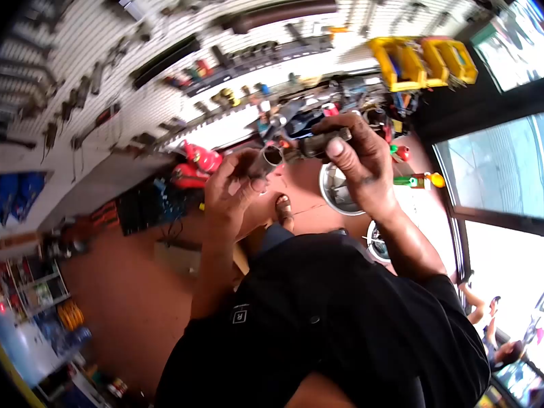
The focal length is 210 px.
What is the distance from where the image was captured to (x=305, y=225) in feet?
4.24

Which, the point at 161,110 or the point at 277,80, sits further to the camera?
the point at 277,80

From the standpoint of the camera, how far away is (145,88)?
40.7 cm

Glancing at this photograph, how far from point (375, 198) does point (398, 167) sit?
125.8 centimetres

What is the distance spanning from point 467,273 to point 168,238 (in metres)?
2.42

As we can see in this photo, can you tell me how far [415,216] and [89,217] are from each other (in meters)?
2.55

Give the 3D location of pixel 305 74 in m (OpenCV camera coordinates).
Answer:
(0.113, -0.455, 0.628)

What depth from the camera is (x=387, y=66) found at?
0.45 metres

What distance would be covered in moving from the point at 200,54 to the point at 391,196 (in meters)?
0.49

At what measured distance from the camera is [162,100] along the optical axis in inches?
19.62

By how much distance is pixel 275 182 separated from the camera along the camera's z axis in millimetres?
1380

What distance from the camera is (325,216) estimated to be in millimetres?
1261

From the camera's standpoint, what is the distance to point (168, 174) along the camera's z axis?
1.08 m

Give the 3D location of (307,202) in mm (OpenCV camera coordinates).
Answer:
(220, -8, 1303)

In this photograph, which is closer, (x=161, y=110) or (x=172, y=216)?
(x=161, y=110)

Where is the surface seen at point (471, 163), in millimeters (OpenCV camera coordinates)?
(1597, -325, 1074)

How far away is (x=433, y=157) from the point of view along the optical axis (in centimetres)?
119.0

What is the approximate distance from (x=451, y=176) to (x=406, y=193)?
0.42 m

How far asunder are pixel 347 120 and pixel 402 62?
55.9 centimetres

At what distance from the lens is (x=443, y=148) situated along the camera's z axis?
1119 mm
